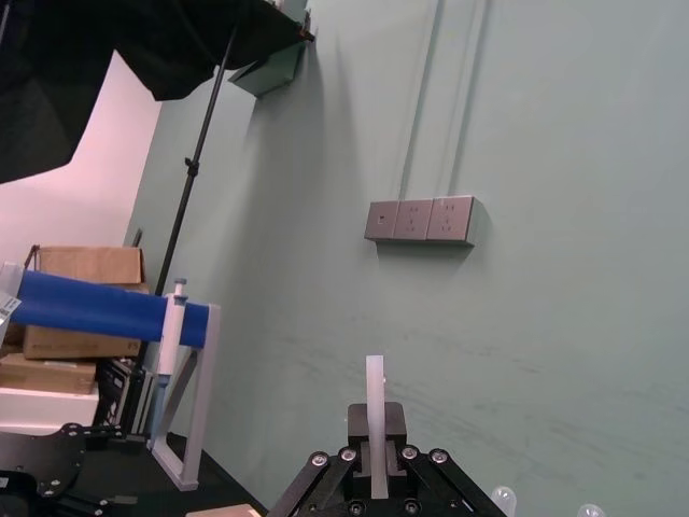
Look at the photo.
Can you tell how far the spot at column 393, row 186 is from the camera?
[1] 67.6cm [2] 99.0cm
2

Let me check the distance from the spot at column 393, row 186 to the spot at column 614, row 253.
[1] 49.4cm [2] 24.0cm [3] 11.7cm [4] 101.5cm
1

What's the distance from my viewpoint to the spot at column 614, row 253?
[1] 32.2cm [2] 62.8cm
2

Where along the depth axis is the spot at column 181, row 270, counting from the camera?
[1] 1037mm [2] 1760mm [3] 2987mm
2

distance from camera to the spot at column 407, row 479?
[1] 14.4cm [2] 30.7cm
1

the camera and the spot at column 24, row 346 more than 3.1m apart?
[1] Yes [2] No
2

